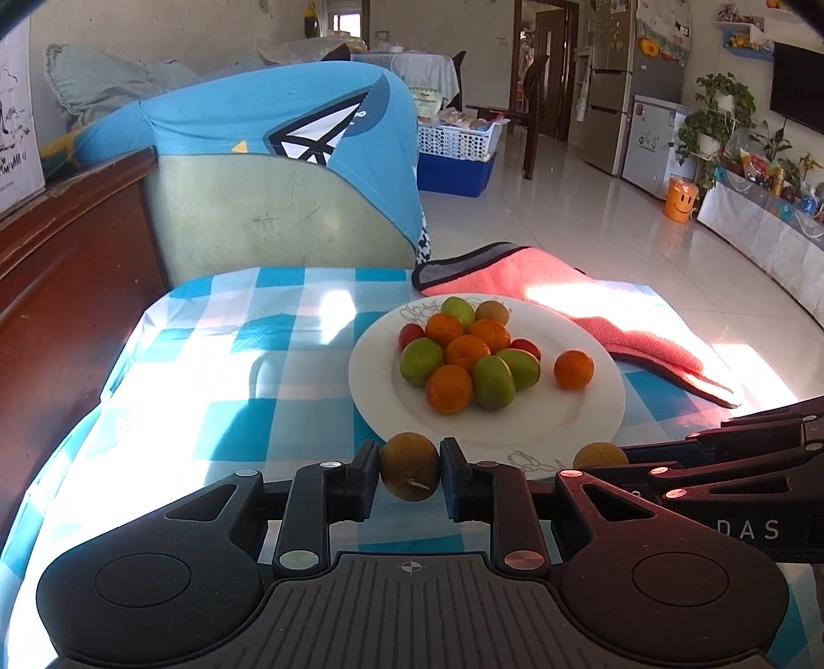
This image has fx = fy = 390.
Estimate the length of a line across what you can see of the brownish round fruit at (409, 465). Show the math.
Actual span ≈ 2.7 cm
Opposite edges: (408, 432), (411, 501)
Span in pixels = √((411 − 408)² + (501 − 432)²) = 69 px
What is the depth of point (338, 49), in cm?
148.4
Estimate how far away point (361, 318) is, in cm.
35.9
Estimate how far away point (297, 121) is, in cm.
32.3
